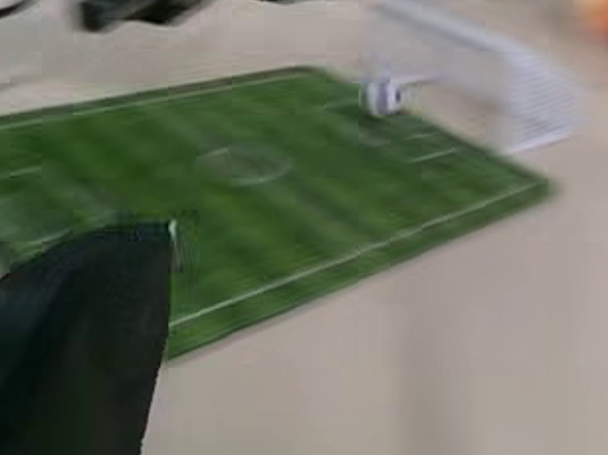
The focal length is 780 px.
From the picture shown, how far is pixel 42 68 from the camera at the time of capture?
48.5 cm

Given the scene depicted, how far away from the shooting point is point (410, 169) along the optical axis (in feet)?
1.28

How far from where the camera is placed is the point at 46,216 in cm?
32.7

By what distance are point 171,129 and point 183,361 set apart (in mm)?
190

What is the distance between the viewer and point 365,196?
359 mm

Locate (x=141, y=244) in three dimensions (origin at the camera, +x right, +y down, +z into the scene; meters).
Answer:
(-0.018, 0.002, 0.094)

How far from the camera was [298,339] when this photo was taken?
0.26m

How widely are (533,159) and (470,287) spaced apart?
14.5 cm

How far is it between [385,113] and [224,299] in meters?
0.21

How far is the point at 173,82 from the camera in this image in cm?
48.3

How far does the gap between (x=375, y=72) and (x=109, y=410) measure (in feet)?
1.53

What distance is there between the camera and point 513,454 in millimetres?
217

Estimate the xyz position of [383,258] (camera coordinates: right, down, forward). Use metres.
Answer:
(0.032, 0.012, 0.312)

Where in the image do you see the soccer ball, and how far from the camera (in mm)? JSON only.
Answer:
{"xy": [379, 91], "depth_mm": 464}

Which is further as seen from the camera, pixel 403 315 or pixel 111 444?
pixel 403 315

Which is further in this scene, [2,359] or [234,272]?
[234,272]

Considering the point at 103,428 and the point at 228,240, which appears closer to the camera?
the point at 103,428

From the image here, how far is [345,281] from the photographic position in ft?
0.97
